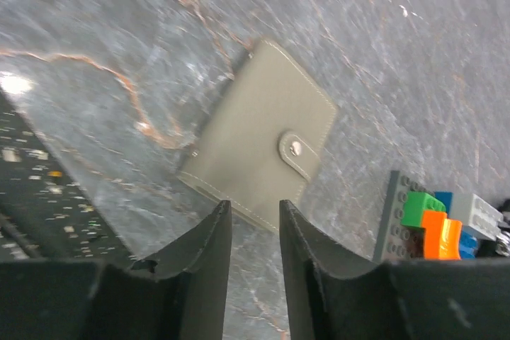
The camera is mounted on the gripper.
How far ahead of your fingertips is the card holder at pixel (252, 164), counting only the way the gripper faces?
~4.2 cm
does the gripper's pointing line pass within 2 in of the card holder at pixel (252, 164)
yes
